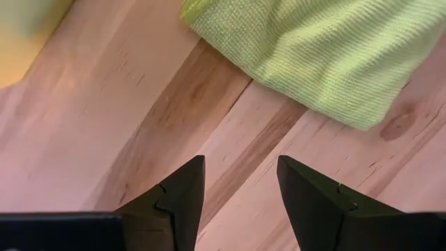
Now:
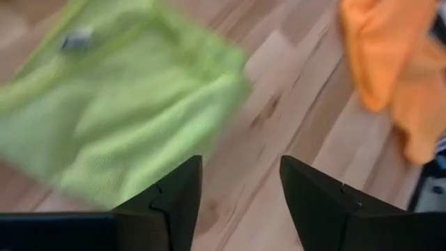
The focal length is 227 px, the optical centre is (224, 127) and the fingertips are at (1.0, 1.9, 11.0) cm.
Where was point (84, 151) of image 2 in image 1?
[288, 36]
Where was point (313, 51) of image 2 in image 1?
out of view
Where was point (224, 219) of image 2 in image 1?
[422, 124]
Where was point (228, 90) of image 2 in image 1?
out of view
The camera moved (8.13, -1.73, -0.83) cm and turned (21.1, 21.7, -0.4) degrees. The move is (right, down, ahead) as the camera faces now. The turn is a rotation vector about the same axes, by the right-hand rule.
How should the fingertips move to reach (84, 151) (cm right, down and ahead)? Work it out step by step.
Match in image 1: (288, 36)
Lens distortion: small
With the camera's turn undone = (288, 36) rotated by (-21.1, -21.7, 0.4) degrees = (198, 126)
Parallax in x = 198 - 84 = 114 px
Pixels from centre = 198 - 224 = -26 px
Depth = (focal length * move right - pixels from centre * move ahead) / parallax = (227 * 8.13 - (-26) * (-0.83)) / 114 = (1845.51 - 21.58) / 114 = 1823.93 / 114 = 16.0 cm
Right of the camera: about -10.0 cm
Down from the camera: about 1.7 cm
From the fingertips = (right, down, depth) - fingertips = (-10.0, 1.7, 16.0) - (1.0, 1.9, 11.0) = (-11.0, -0.2, 5.0) cm
Between the fingers? no
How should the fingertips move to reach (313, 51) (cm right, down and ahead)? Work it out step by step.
Match in image 1: out of view, so can't triangulate
Depth: about 27.3 cm
Right of the camera = (x - centre x) * depth / focal length = (313 - 224) * 27.3 / 227 = 10.7 cm
Down from the camera = (y - centre y) * depth / focal length = (51 - 127) * 27.3 / 227 = -9.1 cm
From the fingertips = (right, down, depth) - fingertips = (10.7, -9.1, 27.3) - (1.0, 1.9, 11.0) = (9.7, -11.0, 16.3) cm
Between the fingers? no
